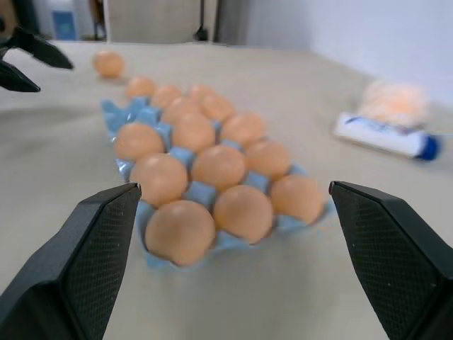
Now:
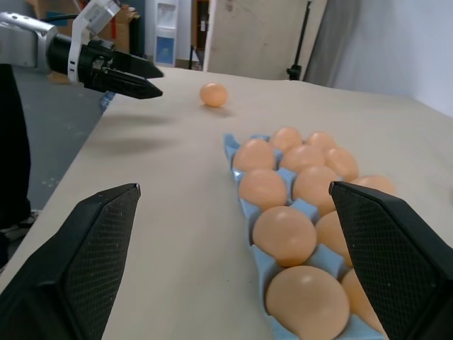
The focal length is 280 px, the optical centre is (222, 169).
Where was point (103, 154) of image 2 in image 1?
out of view
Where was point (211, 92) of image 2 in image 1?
[105, 61]
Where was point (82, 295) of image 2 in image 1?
on the gripper
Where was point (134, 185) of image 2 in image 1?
on the gripper
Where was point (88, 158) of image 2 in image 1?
out of view
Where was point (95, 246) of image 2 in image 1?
on the gripper
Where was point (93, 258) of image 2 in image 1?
on the gripper
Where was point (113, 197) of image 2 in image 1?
on the gripper
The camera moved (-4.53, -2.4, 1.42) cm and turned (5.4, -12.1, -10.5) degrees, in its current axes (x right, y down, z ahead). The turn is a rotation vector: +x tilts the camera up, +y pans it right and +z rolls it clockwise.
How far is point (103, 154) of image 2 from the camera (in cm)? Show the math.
In image 1: out of view, so can't triangulate
Depth by eye: about 34.8 cm
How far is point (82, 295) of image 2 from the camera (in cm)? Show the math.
In image 1: it moves with the camera, so can't triangulate
Depth by eye: about 6.1 cm
